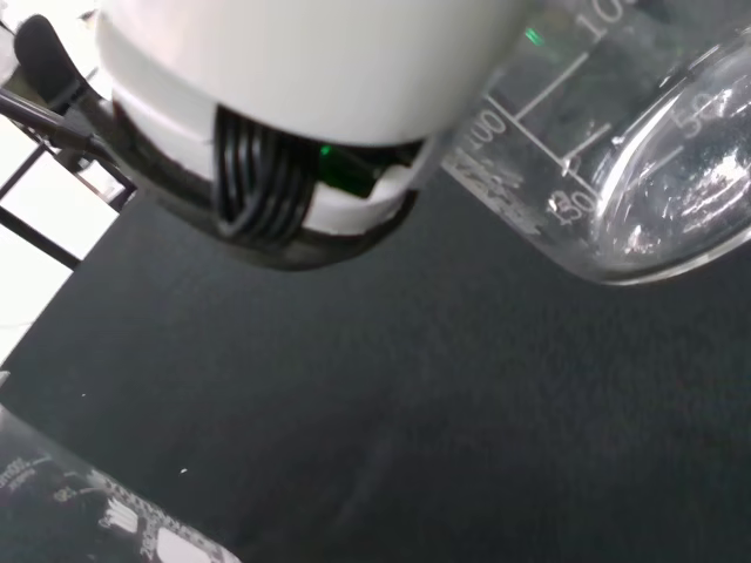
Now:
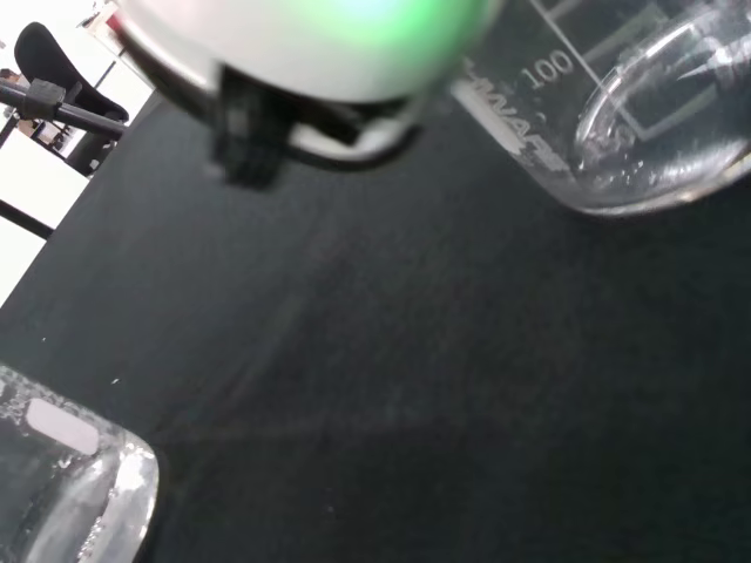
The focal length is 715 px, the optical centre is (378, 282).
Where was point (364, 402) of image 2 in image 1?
out of view
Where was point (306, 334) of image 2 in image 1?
[410, 480]
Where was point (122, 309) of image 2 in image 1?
[180, 385]
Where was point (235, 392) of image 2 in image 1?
[332, 523]
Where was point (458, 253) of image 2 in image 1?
[575, 438]
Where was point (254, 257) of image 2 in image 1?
[335, 371]
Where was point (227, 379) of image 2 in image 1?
[320, 505]
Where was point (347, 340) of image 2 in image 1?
[458, 500]
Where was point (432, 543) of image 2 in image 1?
out of view
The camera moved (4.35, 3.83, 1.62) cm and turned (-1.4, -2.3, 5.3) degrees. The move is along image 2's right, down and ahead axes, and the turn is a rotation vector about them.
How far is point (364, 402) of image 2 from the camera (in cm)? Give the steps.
Same point in image 1: out of view, so can't triangulate
Estimated depth ~ 16.3 cm
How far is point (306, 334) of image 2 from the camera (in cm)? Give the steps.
Same point in image 1: (410, 480)
Lens distortion: small
Corrected for the turn = (410, 480) rotated by (1.4, 2.3, -5.3) degrees = (456, 457)
Disparity in x = 456 - 306 = 150 px
Pixels from centre = 456 - 378 = 78 px
Depth = (focal length * move right - pixels from centre * move ahead) / disparity = (715 * 4.35 - 78 * 1.62) / 150 = (3110.25 - 126.36) / 150 = 2983.89 / 150 = 19.9 cm
